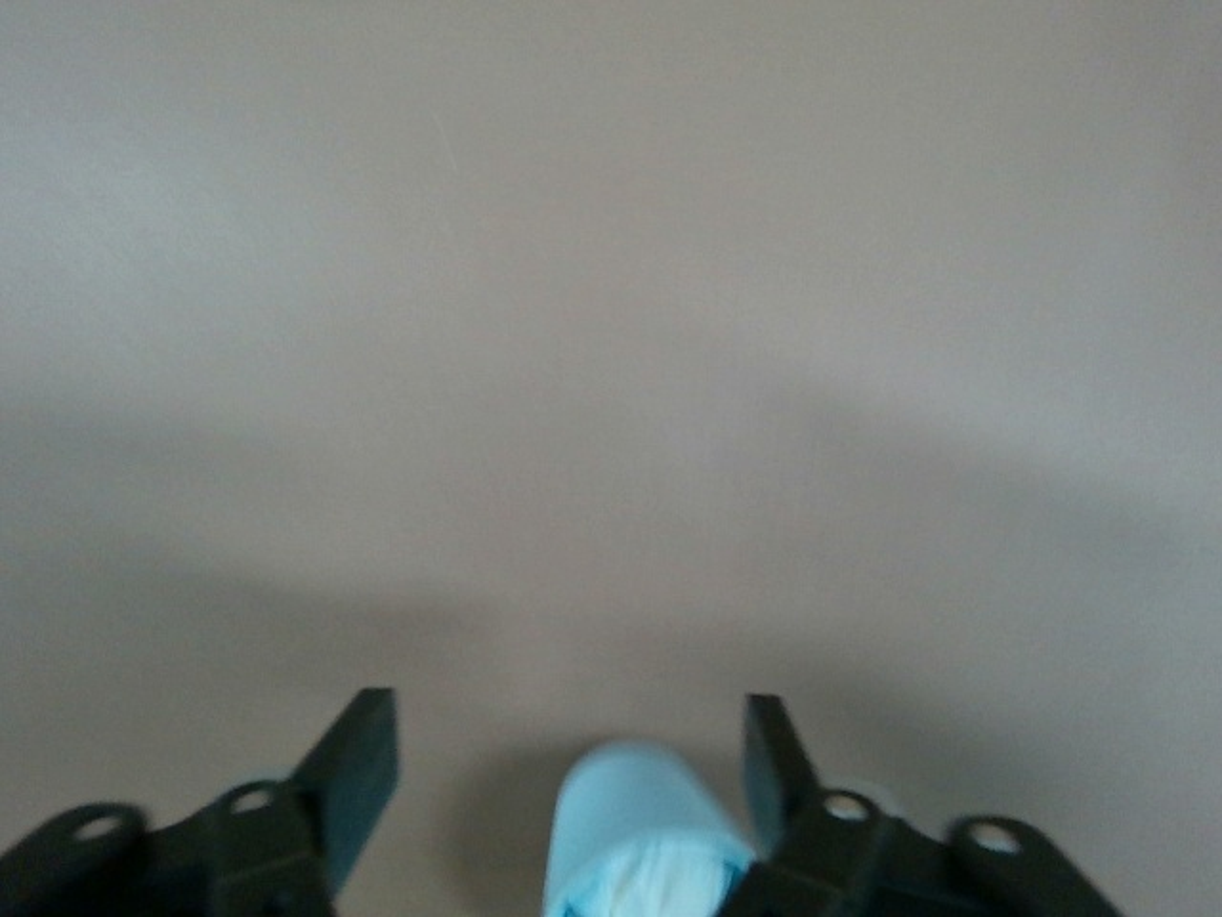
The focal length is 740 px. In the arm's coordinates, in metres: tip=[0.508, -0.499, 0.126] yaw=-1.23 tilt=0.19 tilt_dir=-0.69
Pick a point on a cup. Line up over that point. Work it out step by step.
Cup: pixel (642, 831)
Where the gripper would land: (539, 631)
Error right in the picture ~ 0.027 m
Error up in the picture ~ -0.048 m
Picture right, in the arm's axes = (cos(yaw), sin(yaw)) = (cos(-1.23), sin(-1.23)) = (0.334, -0.942)
Picture up, in the arm's axes = (-sin(yaw), cos(yaw)) = (0.942, 0.334)
Move = error right * picture right + error up * picture up = 0.027 * (0.334, -0.942) + (-0.048) * (0.942, 0.334) = (-0.036, -0.041) m
Goal = tip + move = (0.508, -0.499) + (-0.036, -0.041) = (0.472, -0.540) m
Distance to move = sqrt((-0.036)**2 + (-0.041)**2) = 0.055 m
Lined up before the move (within 0.02 m)? 0.055 >= 0.02, so no
